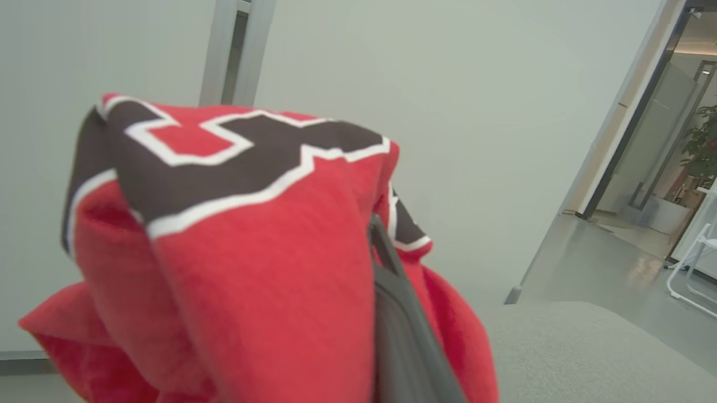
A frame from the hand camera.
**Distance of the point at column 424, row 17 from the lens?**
The distance from the camera to the point at column 424, row 17 is 66.4 cm.

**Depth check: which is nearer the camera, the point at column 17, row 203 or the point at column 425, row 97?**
For the point at column 17, row 203 versus the point at column 425, row 97, closer to the camera is the point at column 17, row 203.

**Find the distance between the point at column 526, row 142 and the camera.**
From the lens, the point at column 526, row 142 is about 93.8 cm away.

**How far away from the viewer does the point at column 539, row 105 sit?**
Relative to the camera, the point at column 539, row 105 sits at a depth of 89.8 cm.

